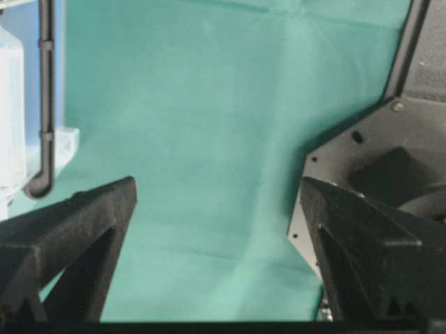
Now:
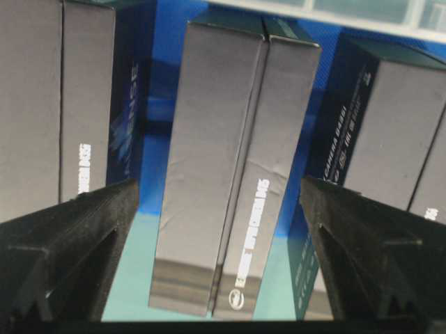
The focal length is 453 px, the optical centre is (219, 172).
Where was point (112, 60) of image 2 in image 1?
out of view
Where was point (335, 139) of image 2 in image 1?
out of view
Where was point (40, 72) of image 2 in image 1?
out of view
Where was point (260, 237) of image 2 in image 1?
out of view
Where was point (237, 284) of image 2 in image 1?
out of view
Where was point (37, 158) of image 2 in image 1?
out of view
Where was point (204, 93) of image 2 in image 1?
out of view
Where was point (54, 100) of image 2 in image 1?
out of view
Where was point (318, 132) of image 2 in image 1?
out of view
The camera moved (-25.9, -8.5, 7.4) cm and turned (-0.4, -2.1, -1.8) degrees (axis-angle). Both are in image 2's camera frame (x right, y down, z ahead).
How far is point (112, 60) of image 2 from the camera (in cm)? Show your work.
Same point in image 1: out of view, so can't triangulate
Depth by eye: about 18.8 cm
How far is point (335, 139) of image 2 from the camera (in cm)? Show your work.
Same point in image 1: out of view, so can't triangulate
Depth by eye: about 22.6 cm
